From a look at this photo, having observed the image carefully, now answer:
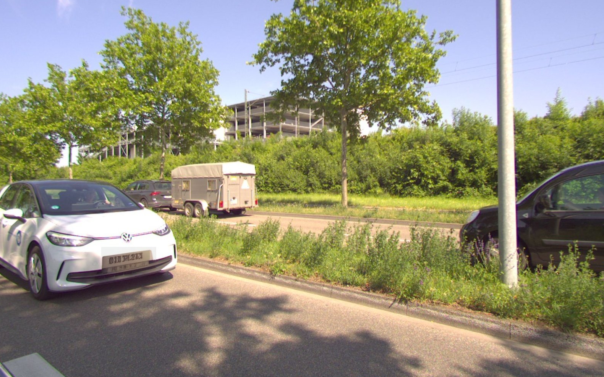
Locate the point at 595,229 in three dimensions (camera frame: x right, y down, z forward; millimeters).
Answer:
(4022, 540, 5368)

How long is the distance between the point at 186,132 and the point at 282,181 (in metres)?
9.88

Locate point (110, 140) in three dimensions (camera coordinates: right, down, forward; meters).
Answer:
(-20.08, -4.90, 39.33)

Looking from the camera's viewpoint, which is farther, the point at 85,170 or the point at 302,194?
the point at 85,170

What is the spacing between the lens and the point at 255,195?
1484 centimetres

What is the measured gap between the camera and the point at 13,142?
42.0 meters

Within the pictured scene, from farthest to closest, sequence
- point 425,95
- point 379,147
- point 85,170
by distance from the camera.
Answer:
1. point 85,170
2. point 379,147
3. point 425,95

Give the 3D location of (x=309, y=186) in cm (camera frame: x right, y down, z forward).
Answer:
(61, -20, 3094)

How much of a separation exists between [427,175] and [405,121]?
28.3ft

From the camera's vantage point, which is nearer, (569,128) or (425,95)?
(425,95)

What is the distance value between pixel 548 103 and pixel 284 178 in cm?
2032

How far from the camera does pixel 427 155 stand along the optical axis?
25.3 metres

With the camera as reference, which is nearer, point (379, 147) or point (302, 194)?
point (302, 194)

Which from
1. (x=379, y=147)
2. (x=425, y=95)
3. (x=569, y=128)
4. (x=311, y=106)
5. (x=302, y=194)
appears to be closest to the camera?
(x=425, y=95)

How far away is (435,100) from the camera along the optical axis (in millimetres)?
16089

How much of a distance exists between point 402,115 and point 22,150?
45.0 metres

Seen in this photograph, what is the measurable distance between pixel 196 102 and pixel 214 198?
10.9m

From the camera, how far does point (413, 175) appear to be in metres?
25.0

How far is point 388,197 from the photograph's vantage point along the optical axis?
86.3 ft

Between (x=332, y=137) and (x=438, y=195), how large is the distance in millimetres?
14897

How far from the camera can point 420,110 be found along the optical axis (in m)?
16.8

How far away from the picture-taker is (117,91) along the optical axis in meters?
22.4

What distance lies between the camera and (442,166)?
25.5m
